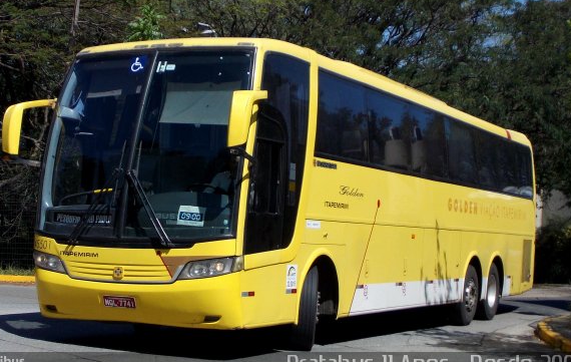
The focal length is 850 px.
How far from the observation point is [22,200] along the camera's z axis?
2267 centimetres

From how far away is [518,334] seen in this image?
14.4 m

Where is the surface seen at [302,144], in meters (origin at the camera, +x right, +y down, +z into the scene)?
(0.20, -0.43, 10.03)

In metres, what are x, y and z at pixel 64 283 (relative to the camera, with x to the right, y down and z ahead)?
(-2.42, 1.12, 9.27)

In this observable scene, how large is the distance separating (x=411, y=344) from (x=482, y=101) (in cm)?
1662

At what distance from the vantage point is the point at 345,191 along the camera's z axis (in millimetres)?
10999

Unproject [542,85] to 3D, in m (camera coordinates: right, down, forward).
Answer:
(8.47, -3.14, 28.09)

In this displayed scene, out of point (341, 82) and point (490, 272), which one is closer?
point (341, 82)

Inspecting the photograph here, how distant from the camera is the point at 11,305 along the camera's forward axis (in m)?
14.3

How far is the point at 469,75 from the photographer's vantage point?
1103 inches

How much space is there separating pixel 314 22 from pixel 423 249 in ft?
48.6

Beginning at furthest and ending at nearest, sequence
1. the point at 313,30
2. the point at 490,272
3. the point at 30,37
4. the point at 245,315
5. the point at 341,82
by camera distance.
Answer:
the point at 313,30 → the point at 30,37 → the point at 490,272 → the point at 341,82 → the point at 245,315

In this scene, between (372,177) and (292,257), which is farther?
(372,177)

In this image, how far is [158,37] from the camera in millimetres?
19102

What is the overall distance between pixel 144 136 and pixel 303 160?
1.94 metres

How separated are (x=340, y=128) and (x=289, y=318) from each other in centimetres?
270

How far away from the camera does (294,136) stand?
32.4ft

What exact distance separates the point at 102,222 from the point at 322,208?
9.02 feet

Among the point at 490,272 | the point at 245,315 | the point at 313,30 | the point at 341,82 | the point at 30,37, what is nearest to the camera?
the point at 245,315

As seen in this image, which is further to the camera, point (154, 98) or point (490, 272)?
point (490, 272)

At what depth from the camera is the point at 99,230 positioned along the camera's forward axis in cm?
913

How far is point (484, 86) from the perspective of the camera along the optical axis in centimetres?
2781

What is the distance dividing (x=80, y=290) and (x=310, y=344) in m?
2.85
